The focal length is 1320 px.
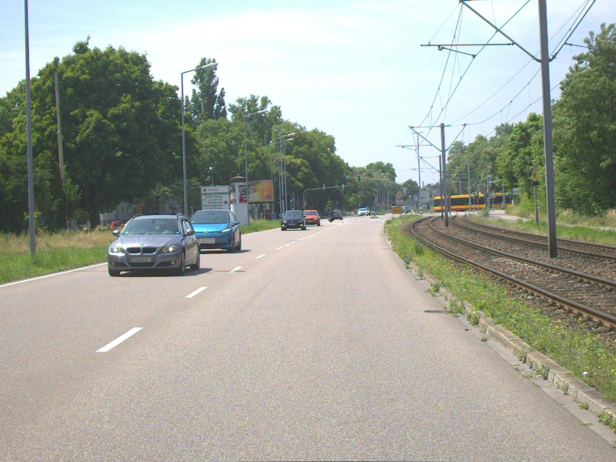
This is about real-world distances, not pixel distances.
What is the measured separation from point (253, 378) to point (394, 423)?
8.86ft

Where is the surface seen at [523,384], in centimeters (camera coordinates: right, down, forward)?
(185, 130, 1129)

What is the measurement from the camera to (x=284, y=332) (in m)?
16.2

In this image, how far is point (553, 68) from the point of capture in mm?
36098

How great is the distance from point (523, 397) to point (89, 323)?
26.5ft

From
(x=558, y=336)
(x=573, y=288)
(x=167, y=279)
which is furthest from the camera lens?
(x=167, y=279)

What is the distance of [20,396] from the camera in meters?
10.7

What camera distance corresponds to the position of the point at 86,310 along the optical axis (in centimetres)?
1932

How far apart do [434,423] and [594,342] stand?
4832mm

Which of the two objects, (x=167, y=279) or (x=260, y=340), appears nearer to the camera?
(x=260, y=340)

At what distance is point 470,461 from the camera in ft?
26.1

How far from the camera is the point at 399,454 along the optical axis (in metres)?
8.16

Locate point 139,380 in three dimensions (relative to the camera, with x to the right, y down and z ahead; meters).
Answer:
(-1.48, 1.30, 11.59)

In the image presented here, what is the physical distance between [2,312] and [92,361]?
6665 millimetres

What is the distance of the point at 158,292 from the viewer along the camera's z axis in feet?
76.2

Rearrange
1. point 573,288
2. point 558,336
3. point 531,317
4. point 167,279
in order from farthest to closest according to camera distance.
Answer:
point 167,279 > point 573,288 > point 531,317 > point 558,336

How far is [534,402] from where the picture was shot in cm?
1024

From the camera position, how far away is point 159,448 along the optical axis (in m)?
8.28

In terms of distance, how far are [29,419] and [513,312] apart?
9102mm

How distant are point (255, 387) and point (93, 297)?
38.3 feet

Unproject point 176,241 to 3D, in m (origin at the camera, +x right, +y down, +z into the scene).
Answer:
(-3.12, 0.26, 31.37)

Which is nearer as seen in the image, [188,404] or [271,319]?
[188,404]

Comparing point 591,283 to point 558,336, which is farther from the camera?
point 591,283
